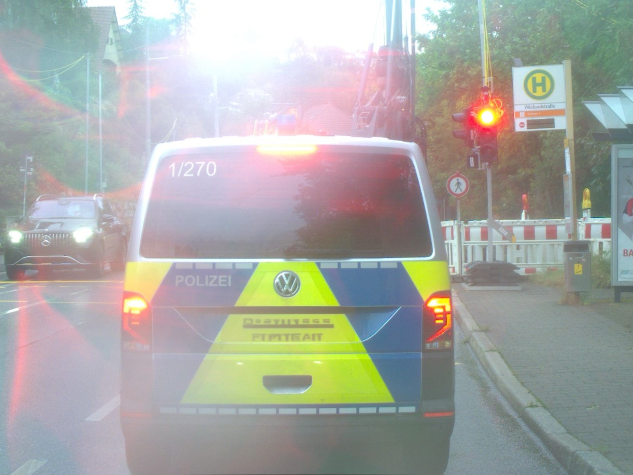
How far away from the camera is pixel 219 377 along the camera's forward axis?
7.01 m

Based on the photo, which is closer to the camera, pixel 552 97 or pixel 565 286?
pixel 552 97

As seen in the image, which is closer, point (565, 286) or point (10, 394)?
point (10, 394)

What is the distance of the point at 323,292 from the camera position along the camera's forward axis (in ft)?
23.0

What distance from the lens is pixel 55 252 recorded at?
91.2 feet

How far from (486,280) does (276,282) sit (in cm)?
1549

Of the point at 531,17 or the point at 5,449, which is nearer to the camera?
the point at 5,449

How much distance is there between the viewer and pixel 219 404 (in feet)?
22.9

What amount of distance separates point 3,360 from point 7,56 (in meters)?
35.4

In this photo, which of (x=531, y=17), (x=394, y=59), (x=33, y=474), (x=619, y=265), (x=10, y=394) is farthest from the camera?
(x=394, y=59)

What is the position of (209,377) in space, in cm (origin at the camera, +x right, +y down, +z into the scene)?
(-55, 72, 699)

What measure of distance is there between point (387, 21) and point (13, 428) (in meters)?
49.2

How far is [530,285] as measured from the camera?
22.4 m

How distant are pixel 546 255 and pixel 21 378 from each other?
45.0 feet

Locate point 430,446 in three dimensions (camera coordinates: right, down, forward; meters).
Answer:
(0.59, 1.07, 6.99)

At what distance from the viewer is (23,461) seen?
833cm

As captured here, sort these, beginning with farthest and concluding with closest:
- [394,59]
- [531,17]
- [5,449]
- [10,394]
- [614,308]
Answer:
[394,59] → [531,17] → [614,308] → [10,394] → [5,449]

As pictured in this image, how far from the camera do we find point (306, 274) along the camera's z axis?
6.97m

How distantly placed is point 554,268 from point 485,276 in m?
2.15

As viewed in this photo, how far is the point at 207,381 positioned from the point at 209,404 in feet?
0.39

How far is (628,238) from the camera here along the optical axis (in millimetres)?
23001

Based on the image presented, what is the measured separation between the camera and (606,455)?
7.99m

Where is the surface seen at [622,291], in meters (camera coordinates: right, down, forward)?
(4.88, 0.85, 21.76)
